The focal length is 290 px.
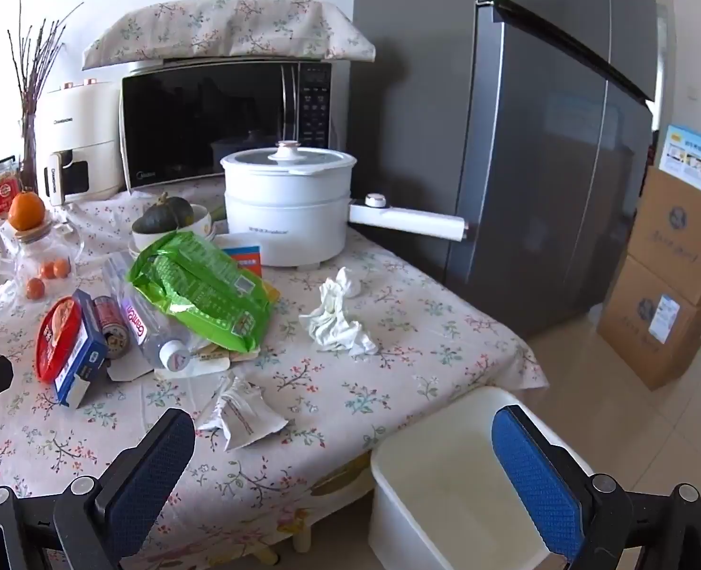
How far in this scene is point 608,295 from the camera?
903 millimetres

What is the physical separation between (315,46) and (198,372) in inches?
25.64

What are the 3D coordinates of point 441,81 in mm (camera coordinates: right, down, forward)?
(188, -421, 583)

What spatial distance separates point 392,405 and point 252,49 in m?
0.67

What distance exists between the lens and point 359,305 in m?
0.48

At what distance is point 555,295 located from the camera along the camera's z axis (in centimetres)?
88.1

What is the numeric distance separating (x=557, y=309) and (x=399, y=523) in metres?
0.91

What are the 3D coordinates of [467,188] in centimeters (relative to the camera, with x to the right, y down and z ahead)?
(22.4, -18.8, 60.2)

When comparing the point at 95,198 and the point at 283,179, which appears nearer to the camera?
the point at 283,179

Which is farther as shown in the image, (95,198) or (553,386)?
(553,386)

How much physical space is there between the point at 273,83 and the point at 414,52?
0.33 meters

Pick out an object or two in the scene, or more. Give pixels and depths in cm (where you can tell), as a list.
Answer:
- white bin [444, 505]
- crumpled white wrapper [240, 418]: 27.8 cm
- floral-clothed tabletop [439, 343]: 40.7 cm

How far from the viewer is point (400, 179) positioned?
78.6 cm

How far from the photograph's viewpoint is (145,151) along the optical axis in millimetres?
549

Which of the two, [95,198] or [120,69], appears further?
[95,198]

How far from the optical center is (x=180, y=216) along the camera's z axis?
52.8 centimetres

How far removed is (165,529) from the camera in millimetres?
192

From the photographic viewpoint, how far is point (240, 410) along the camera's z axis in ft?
0.93
